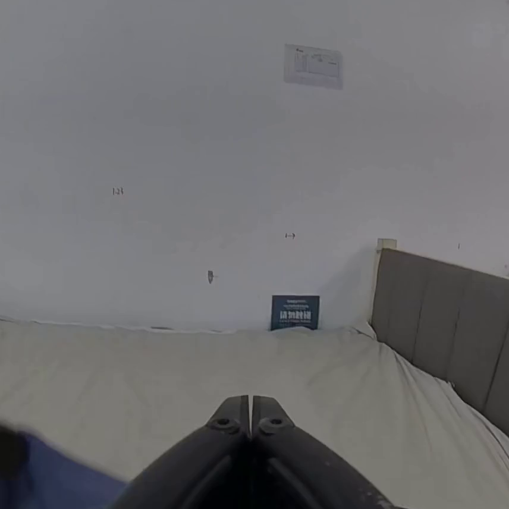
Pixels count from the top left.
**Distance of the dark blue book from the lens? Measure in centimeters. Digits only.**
120.7

